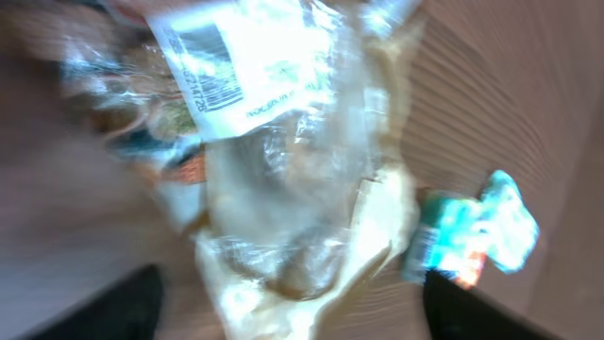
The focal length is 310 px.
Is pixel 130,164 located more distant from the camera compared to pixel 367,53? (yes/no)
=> no
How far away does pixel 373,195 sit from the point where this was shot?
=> Pixel 373,195 lies at roughly 21 centimetres from the camera.
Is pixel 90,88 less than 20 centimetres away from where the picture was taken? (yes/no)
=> yes
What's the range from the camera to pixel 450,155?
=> The depth of pixel 450,155 is 28 centimetres.
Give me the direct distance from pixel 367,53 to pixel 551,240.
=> Pixel 551,240 lies at a distance from pixel 367,53 of about 73 centimetres.
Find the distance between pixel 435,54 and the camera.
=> Pixel 435,54 lies at roughly 23 centimetres from the camera.
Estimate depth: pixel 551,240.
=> In this image, the depth of pixel 551,240 is roughly 66 centimetres.
